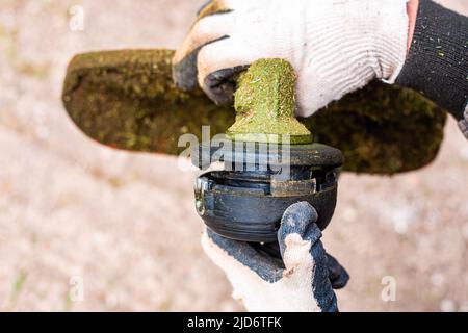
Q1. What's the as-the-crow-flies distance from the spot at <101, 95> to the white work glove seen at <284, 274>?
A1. Close to 313mm.

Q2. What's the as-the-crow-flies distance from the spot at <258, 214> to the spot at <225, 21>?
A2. Close to 166mm.

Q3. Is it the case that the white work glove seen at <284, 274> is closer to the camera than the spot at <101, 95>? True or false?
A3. True

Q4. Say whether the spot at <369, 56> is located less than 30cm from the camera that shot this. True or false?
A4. False

